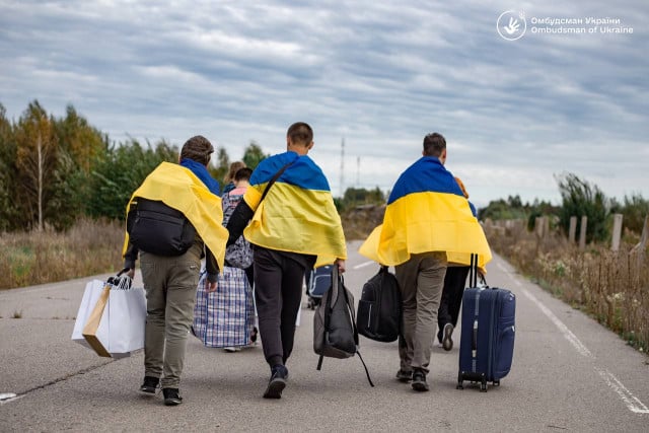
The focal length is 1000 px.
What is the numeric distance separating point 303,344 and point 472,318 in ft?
9.60

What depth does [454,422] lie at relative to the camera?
7000 millimetres

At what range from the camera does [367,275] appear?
74.3 ft

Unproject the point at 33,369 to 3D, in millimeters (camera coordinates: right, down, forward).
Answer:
(-2456, 1295, 8453)

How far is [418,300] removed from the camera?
8539 millimetres

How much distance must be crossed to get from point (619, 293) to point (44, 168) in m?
32.6

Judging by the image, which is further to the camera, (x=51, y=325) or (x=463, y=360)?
(x=51, y=325)

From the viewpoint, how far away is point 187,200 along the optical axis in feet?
23.6

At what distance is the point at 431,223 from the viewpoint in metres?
8.50

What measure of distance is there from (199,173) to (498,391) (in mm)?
3136

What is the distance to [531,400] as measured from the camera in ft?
26.3

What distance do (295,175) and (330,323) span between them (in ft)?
4.04

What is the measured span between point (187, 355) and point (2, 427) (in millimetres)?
3737

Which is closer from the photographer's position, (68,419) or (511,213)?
(68,419)

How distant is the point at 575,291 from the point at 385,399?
11.5 meters

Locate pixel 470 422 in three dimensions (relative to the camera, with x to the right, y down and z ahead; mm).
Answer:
(1024, 1448, 7035)

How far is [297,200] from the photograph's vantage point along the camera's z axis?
8109mm

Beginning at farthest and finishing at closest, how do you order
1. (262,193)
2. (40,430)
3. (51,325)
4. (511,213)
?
(511,213)
(51,325)
(262,193)
(40,430)

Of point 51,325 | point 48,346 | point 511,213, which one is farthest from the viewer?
point 511,213

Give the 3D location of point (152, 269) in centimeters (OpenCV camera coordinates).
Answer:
(-125, 38, 725)

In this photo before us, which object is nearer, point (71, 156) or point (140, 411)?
point (140, 411)

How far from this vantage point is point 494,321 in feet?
27.6

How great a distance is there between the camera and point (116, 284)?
291 inches
